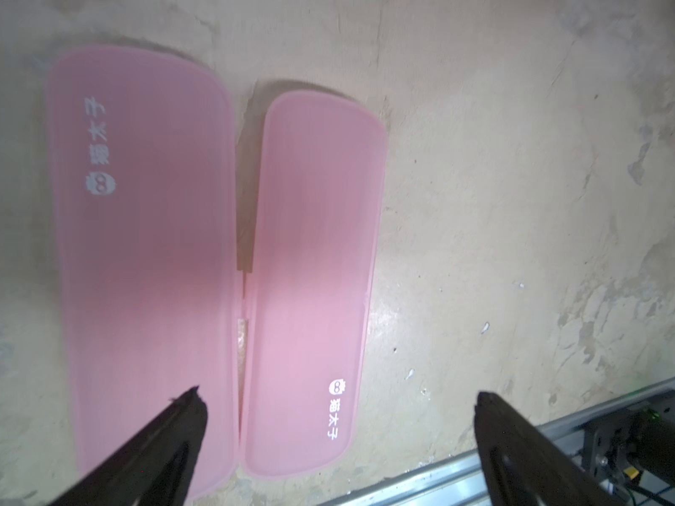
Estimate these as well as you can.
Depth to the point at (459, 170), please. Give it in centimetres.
21.0 centimeters
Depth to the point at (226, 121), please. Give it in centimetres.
14.1 centimeters
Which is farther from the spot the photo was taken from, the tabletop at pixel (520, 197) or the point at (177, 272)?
the tabletop at pixel (520, 197)
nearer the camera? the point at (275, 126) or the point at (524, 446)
the point at (524, 446)
